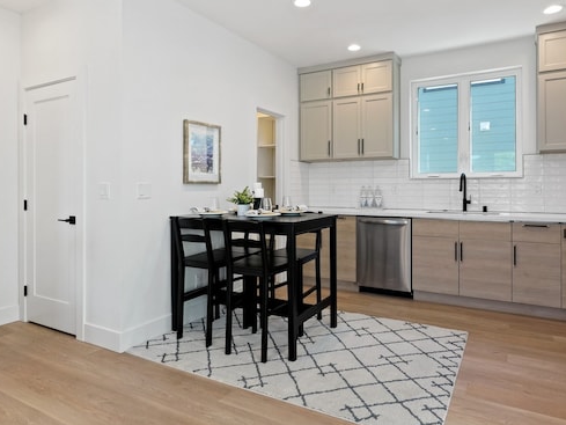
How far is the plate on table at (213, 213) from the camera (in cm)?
331.9
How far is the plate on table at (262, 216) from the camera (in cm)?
319.1
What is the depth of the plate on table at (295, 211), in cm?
342.2
